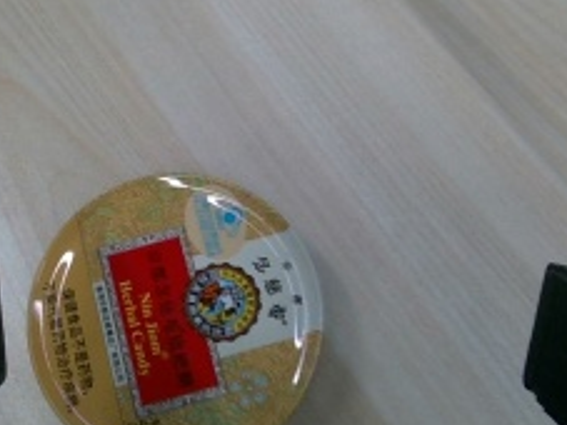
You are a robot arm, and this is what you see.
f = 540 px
[INFO] pixel (251, 71) or the round candy tin at (176, 321) nearer camera: the round candy tin at (176, 321)
[INFO] pixel (176, 18) z-depth: 169 millimetres
[INFO] farthest of pixel (271, 121) and pixel (41, 296): pixel (271, 121)
